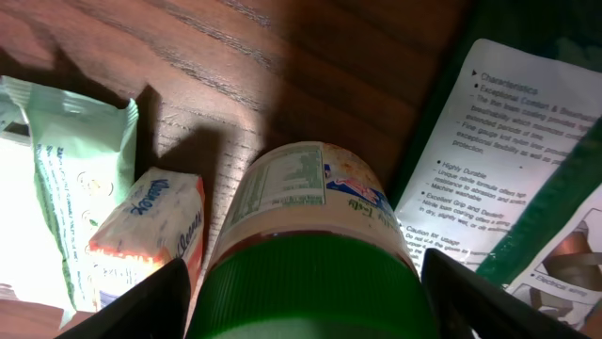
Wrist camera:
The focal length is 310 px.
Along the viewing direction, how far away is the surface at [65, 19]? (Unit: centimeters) 11.0
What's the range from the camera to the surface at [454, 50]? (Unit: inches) 4.3
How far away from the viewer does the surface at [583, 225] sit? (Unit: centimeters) 12.7
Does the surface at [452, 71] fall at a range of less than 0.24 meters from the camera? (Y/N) Y
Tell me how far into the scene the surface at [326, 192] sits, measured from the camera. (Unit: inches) 3.5
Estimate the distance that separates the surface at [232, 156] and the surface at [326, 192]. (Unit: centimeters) 5.9
